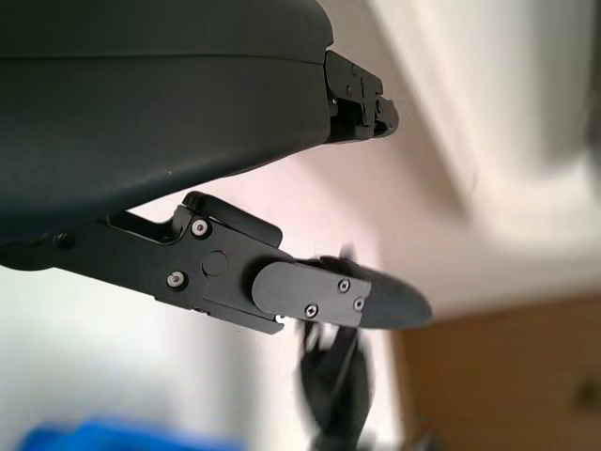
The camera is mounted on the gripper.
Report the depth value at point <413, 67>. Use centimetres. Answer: About 55 centimetres.
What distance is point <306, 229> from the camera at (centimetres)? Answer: Maybe 67 centimetres.
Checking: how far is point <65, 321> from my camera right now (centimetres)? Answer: Roughly 30 centimetres.
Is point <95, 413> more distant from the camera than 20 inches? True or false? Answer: false
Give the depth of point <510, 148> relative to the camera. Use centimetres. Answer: About 68 centimetres.
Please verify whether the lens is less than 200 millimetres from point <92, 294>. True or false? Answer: false
